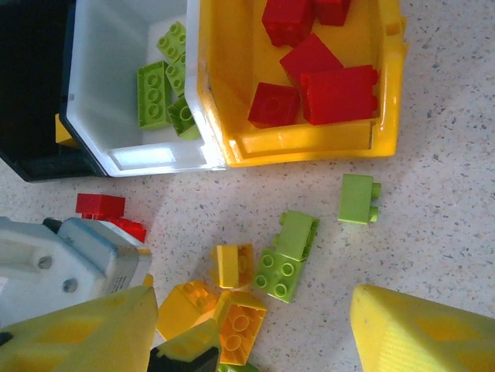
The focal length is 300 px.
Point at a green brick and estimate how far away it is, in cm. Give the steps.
Pixel: (360, 190)
Endpoints: (357, 222), (363, 175)
Size in the image = √((363 - 357)² + (222 - 175)²) = 47 px
True size ≈ 3.1 cm
Distance from the camera = focal length · true size / size in the image = 300 · 3.1 / 47 = 19.8 cm
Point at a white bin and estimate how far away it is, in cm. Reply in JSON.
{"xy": [117, 32], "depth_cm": 28.2}
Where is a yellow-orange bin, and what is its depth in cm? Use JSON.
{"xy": [237, 57], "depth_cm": 23.6}
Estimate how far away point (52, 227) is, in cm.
13.8
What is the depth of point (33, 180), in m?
0.318
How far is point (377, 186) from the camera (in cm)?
19.8
